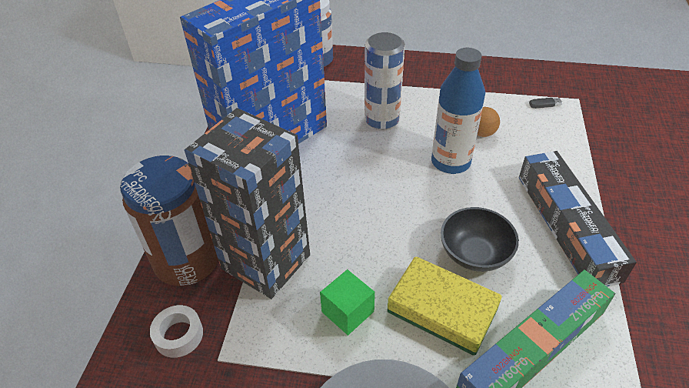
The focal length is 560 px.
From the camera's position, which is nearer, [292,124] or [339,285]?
[339,285]

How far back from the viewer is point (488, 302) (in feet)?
1.940

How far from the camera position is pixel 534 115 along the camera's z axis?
33.06 inches

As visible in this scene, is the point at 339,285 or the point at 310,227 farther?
the point at 310,227

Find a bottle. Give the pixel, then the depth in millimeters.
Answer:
(458, 114), 685 millimeters

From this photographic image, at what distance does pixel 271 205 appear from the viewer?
543 mm

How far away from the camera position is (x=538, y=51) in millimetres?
2110

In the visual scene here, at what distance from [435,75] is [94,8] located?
2010 millimetres

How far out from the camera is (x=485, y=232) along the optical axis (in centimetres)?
68.1

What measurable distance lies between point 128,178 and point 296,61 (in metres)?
0.263

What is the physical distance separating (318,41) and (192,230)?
0.977 ft

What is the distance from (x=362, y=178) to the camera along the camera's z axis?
0.757 meters

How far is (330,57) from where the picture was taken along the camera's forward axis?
93.1 centimetres

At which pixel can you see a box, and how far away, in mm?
[260,61], 670 mm

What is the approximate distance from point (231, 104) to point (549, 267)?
424 mm

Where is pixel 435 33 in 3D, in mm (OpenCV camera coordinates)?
(361, -635, 2212)

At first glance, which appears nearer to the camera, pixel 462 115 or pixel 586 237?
pixel 586 237

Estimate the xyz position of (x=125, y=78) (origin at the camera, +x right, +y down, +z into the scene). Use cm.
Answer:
(-80.1, -42.1, 204.5)

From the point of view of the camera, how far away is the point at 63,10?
2.395 metres
